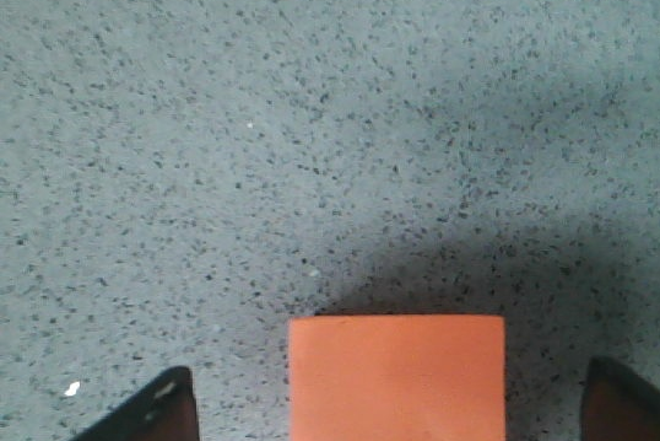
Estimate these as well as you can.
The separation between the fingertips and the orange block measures 0.048 m.
